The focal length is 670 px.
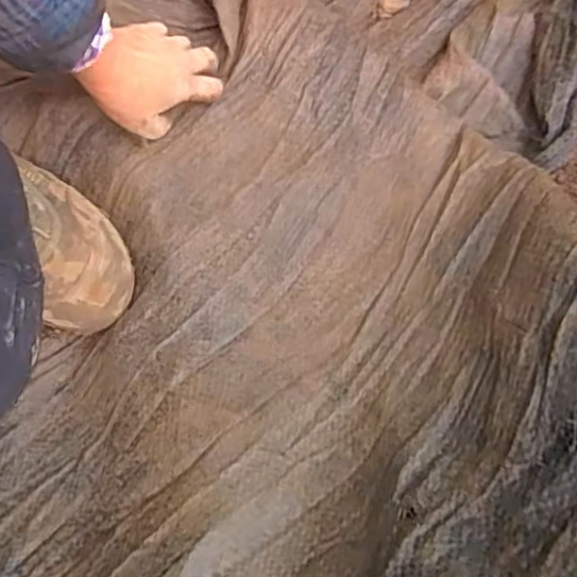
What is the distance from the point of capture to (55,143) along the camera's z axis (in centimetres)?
58.0

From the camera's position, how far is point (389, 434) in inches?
18.01

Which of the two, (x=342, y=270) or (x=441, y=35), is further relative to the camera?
(x=441, y=35)

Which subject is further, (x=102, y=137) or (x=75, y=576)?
(x=102, y=137)

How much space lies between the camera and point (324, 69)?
621mm

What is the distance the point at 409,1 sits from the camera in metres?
0.679

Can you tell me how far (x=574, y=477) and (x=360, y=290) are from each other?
0.711 ft

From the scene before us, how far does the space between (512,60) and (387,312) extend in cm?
31.7

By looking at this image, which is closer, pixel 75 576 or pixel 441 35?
pixel 75 576

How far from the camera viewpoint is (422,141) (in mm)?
594

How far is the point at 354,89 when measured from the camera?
2.005ft

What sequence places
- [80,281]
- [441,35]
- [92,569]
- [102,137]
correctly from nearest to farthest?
[92,569]
[80,281]
[102,137]
[441,35]

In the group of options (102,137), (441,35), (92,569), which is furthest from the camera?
(441,35)

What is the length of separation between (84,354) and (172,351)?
0.090 m

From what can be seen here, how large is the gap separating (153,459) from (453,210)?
30.0cm

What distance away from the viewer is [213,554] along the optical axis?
0.429 m

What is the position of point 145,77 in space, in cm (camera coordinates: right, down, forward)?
(-11.1, -16.4, 50.8)

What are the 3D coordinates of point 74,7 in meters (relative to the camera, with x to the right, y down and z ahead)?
(-0.133, -0.174, 0.402)

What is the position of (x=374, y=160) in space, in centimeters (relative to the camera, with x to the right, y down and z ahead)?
(7.5, -11.3, 59.3)

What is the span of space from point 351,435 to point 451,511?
98 millimetres

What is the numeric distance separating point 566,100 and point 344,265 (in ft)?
0.817

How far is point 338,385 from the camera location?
19.45 inches

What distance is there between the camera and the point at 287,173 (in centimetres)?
58.2
